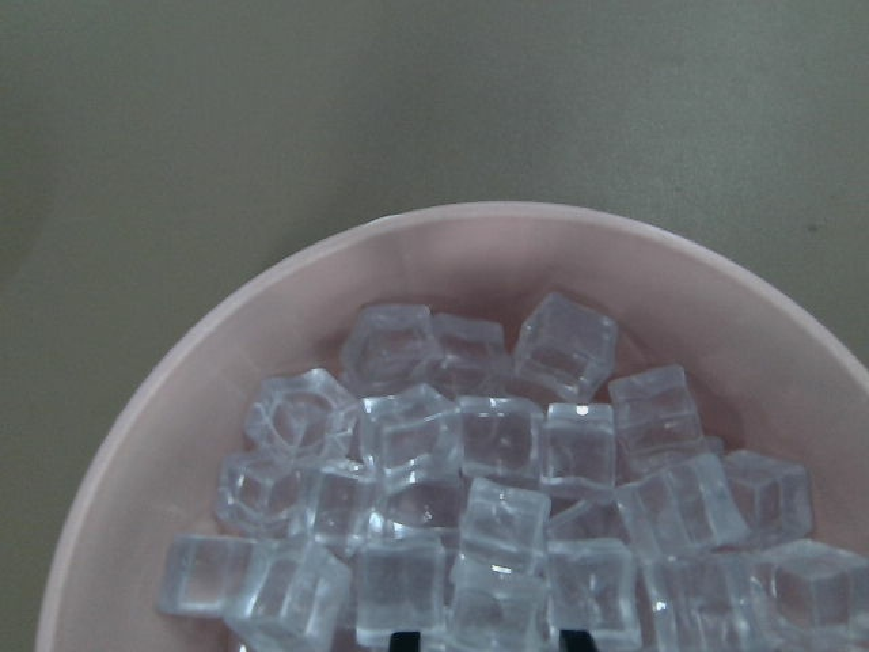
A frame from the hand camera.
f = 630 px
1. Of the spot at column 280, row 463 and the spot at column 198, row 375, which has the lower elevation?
the spot at column 280, row 463
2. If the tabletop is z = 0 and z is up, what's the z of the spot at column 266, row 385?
6.4cm
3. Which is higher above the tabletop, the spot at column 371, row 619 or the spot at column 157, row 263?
the spot at column 371, row 619
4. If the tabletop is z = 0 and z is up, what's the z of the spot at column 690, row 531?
7.2cm
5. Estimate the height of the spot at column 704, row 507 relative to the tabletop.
7.3cm
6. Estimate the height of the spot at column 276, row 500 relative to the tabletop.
6.2cm
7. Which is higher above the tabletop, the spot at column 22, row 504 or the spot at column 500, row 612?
the spot at column 500, row 612
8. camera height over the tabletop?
24.3cm
